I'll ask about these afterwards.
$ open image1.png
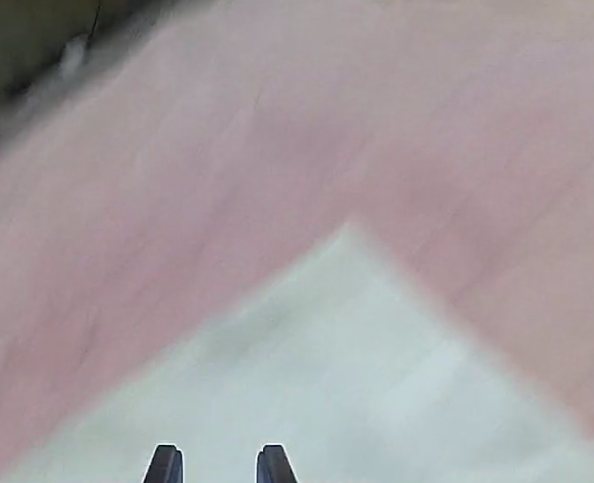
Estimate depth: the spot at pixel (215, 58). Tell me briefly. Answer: It's roughly 0.492 metres from the lens.
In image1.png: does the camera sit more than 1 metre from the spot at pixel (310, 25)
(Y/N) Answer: N
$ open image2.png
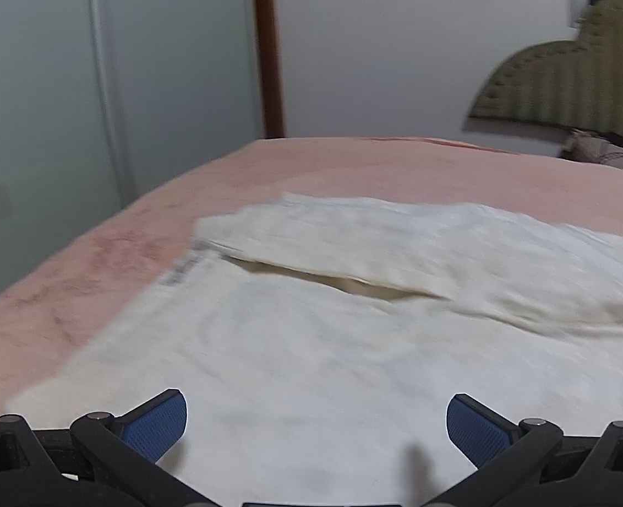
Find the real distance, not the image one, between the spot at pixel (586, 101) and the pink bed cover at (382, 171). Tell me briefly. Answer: I get 1.122 metres.
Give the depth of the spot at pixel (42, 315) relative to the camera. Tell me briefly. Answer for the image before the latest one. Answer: The spot at pixel (42, 315) sits about 0.287 metres away.
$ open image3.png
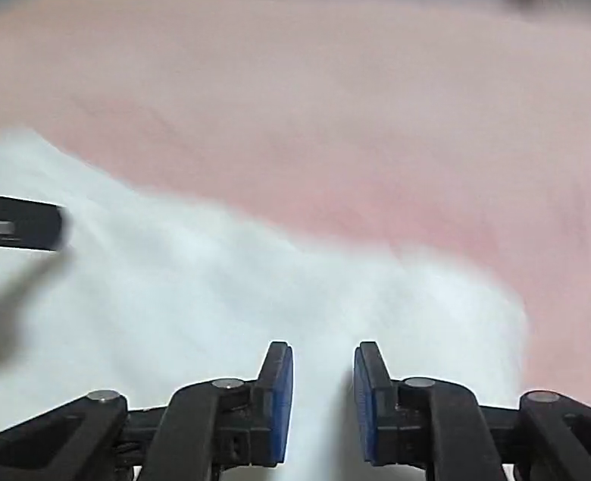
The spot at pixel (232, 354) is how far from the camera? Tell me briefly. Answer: That's 0.149 metres.
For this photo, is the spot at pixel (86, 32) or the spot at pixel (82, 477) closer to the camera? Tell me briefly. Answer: The spot at pixel (82, 477) is nearer.
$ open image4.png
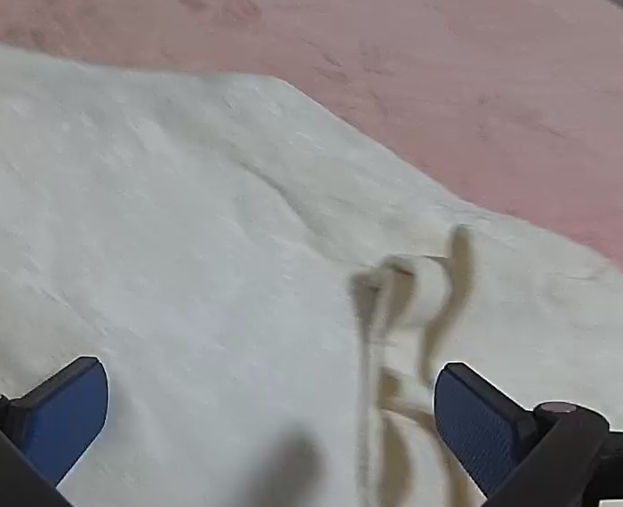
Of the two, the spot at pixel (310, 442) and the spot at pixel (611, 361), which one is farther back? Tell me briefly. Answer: The spot at pixel (611, 361).
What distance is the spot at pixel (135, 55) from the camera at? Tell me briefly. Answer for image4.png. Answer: Estimated at 0.284 metres.
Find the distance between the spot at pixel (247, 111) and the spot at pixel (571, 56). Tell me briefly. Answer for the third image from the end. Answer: Roughly 1.182 metres in a straight line.
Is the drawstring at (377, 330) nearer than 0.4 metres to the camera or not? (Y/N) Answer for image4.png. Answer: Y
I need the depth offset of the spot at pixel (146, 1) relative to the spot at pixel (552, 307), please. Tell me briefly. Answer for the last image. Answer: Around 0.071 metres deeper.
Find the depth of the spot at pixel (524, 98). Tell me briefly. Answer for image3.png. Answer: The spot at pixel (524, 98) sits about 0.312 metres away.
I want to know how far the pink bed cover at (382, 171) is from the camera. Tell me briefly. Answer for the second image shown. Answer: Roughly 0.553 metres.
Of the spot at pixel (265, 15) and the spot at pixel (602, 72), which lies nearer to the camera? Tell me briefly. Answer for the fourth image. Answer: It looks like the spot at pixel (265, 15) is nearer.
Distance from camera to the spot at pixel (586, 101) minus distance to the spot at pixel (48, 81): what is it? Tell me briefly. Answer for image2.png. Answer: 0.486 metres farther.
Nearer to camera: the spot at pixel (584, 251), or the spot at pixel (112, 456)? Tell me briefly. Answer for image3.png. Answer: I'd say the spot at pixel (112, 456).
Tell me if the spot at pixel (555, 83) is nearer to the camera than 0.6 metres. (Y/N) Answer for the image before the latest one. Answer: Y
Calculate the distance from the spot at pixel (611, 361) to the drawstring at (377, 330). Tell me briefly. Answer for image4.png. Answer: 0.101 metres or so.
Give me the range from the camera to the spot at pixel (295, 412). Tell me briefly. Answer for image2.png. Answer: Roughly 0.183 metres.
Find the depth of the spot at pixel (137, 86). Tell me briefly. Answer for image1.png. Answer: It's about 0.523 metres away.
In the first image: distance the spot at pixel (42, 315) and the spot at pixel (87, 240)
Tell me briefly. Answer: roughly 0.057 metres
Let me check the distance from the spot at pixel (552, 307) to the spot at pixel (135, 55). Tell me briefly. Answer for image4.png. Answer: Somewhere around 0.209 metres.
